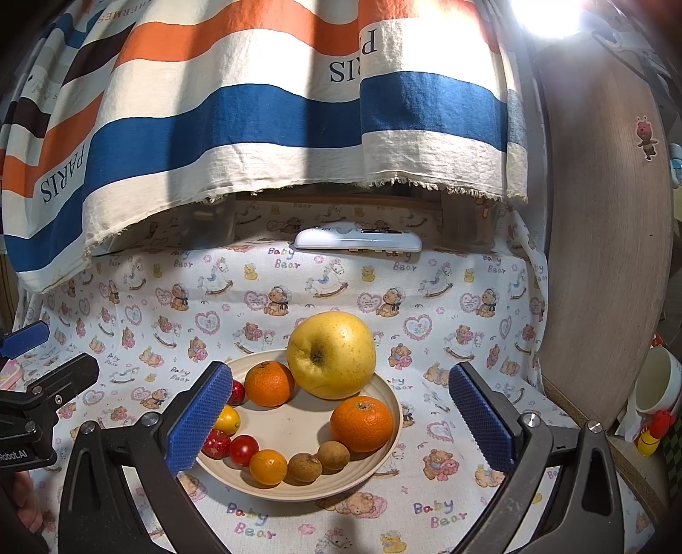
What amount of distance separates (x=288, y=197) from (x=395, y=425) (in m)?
0.35

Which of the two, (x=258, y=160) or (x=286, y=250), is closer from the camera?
(x=258, y=160)

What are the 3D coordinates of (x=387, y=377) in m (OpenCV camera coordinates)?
(0.056, 0.108, 0.298)

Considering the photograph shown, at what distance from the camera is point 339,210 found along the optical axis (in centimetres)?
40.0

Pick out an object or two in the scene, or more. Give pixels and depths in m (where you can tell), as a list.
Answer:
- big yellow apple (331,355): 0.215 m
- white remote (358,240): 0.275 m
- cream plate (368,463)

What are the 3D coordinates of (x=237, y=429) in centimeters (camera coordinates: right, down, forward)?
(-9.1, 12.5, 19.4)

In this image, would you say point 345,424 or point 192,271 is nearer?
point 345,424

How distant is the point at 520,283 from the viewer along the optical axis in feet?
1.00

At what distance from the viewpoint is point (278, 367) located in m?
0.24

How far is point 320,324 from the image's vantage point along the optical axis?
0.23m

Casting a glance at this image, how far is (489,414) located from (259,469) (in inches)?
6.04

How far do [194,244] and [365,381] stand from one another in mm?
255

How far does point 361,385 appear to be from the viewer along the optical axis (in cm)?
22.7

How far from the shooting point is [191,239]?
0.29m

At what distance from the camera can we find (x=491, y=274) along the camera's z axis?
0.985 feet

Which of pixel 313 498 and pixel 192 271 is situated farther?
pixel 192 271

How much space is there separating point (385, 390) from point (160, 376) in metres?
0.27

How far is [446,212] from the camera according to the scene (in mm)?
328
